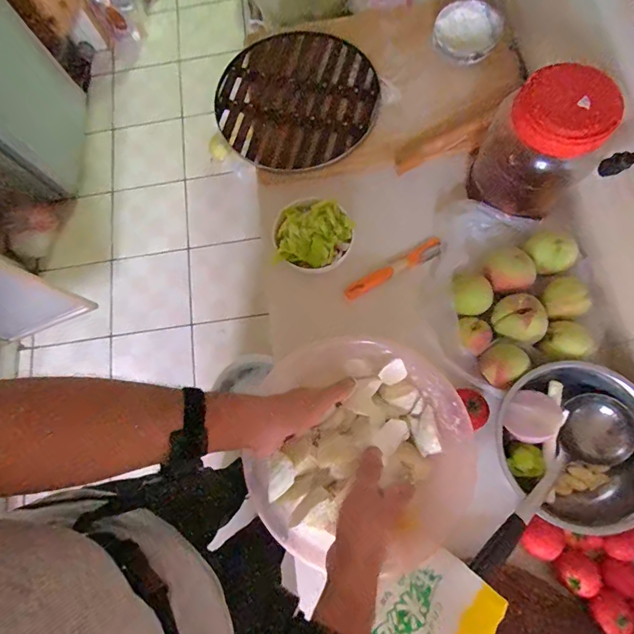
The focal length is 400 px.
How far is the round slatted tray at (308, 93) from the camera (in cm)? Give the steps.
Edge pixels: (214, 101), (380, 101)
True span ≈ 29.4 cm
Apparent span = 380 - 214 = 166 px
Depth = focal length * true span / apparent span = 400 * 29.4 / 166 = 70.8 cm
